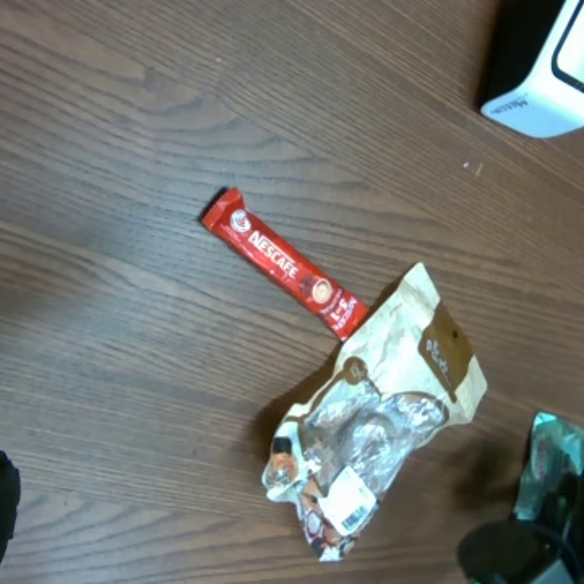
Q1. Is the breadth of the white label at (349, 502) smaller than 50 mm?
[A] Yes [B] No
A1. [A]

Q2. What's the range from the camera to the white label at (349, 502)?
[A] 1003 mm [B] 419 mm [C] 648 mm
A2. [B]

